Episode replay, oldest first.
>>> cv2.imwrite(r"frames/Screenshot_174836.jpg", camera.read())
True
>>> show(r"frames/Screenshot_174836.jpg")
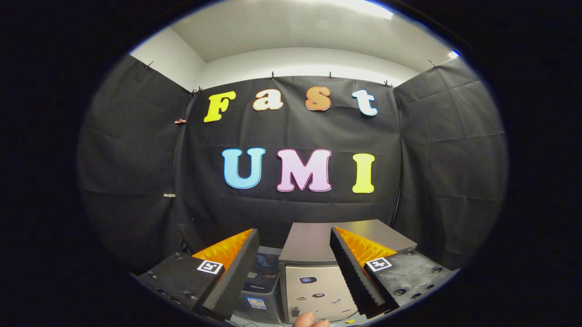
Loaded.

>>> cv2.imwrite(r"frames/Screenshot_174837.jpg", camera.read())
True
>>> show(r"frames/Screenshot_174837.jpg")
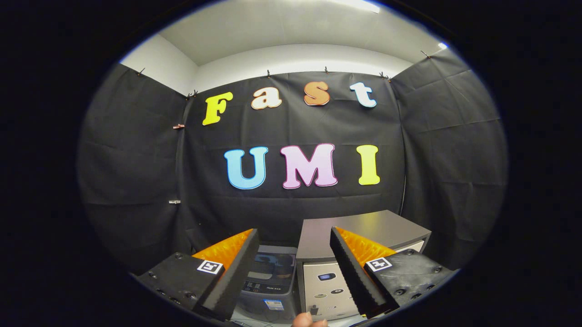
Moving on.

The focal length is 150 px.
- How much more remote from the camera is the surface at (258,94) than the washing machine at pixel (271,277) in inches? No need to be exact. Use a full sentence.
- Along the optical axis, the surface at (258,94) is offset behind the washing machine at pixel (271,277) by 10 inches.
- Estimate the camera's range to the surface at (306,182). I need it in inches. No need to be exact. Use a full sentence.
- The surface at (306,182) appears at a camera distance of 17 inches.
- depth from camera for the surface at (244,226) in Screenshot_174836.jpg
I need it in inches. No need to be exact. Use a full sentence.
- The range from the camera to the surface at (244,226) in Screenshot_174836.jpg is 17 inches.
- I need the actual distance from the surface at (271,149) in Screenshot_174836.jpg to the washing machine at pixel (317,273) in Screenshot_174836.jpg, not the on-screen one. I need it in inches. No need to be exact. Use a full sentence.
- The distance separating the surface at (271,149) in Screenshot_174836.jpg and the washing machine at pixel (317,273) in Screenshot_174836.jpg is roughly 15 inches.
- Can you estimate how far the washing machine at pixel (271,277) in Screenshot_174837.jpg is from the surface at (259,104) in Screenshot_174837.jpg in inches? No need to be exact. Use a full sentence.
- The distance from the surface at (259,104) in Screenshot_174837.jpg to the washing machine at pixel (271,277) in Screenshot_174837.jpg is 22 inches.
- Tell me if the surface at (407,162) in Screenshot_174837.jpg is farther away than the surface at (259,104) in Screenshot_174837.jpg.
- No
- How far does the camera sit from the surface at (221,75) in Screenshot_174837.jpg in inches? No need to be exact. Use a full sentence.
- The image puts the surface at (221,75) in Screenshot_174837.jpg at a depth of 20 inches.
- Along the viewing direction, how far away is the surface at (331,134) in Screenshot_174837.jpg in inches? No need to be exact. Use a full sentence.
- The image puts the surface at (331,134) in Screenshot_174837.jpg at a depth of 17 inches.
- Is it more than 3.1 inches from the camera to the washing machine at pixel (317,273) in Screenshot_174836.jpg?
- Yes
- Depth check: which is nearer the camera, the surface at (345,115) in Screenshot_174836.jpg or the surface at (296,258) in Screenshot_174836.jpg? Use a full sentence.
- Of the two, the surface at (345,115) in Screenshot_174836.jpg and the surface at (296,258) in Screenshot_174836.jpg, the one nearest the camera is the surface at (296,258) in Screenshot_174836.jpg.
